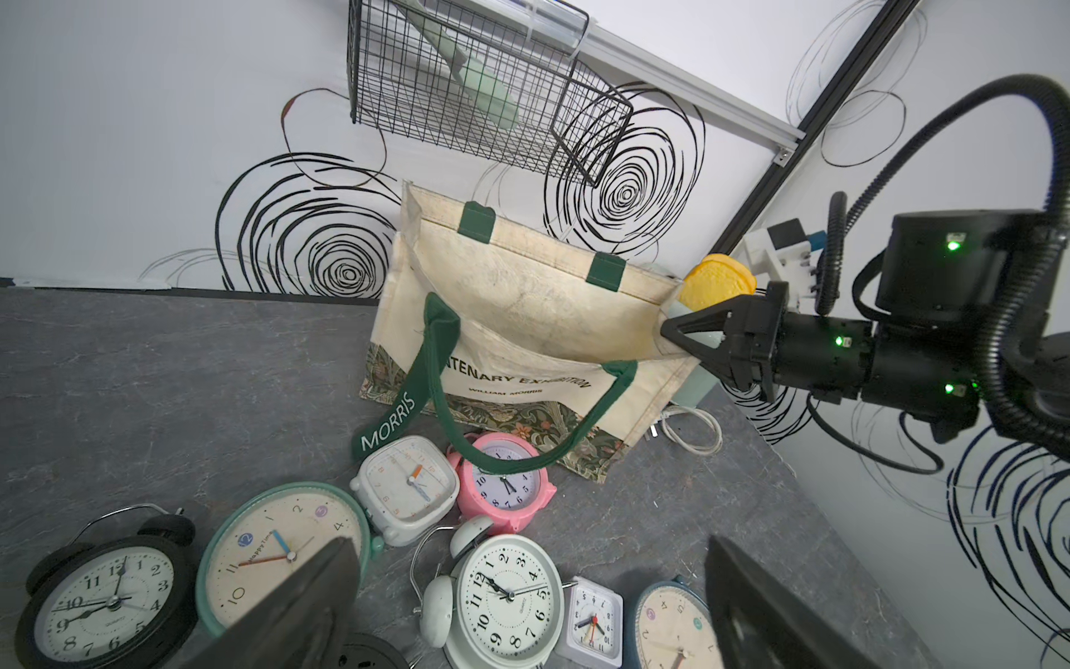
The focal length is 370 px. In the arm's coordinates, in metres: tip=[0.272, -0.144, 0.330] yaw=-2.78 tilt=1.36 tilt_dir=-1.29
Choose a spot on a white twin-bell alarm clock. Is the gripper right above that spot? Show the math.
White twin-bell alarm clock: at (508, 600)
Where the gripper would land: below the picture
Gap right in the picture ~ 0.083 m
Gap up in the picture ~ 0.078 m
Picture right, in the arm's axes = (cos(yaw), sin(yaw)) = (cos(-2.78), sin(-2.78)) = (-0.935, -0.354)
Picture up, in the arm's axes = (-sin(yaw), cos(yaw)) = (0.354, -0.935)
Move = gap right * picture right + gap up * picture up = 0.083 * (-0.935, -0.354) + 0.078 * (0.354, -0.935) = (-0.050, -0.102) m
Target = tip + move = (0.272, -0.144) + (-0.050, -0.102) = (0.222, -0.246) m
Length of the move = sqrt((-0.050)**2 + (-0.102)**2) = 0.114 m
Lined up (within 0.02 m)? 0.114 >= 0.02, so no
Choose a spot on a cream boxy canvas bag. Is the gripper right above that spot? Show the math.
Cream boxy canvas bag: at (522, 302)
Where the gripper would land: below the picture
Gap right in the picture ~ 0.040 m
Gap up in the picture ~ 0.300 m
Picture right, in the arm's axes = (cos(yaw), sin(yaw)) = (cos(-2.78), sin(-2.78)) = (-0.935, -0.354)
Picture up, in the arm's axes = (-sin(yaw), cos(yaw)) = (0.354, -0.935)
Move = gap right * picture right + gap up * picture up = 0.040 * (-0.935, -0.354) + 0.300 * (0.354, -0.935) = (0.069, -0.295) m
Target = tip + move = (0.272, -0.144) + (0.069, -0.295) = (0.341, -0.439) m
Length of the move = sqrt(0.069**2 + (-0.295)**2) = 0.303 m
Lined up (within 0.02 m)? 0.303 >= 0.02, so no
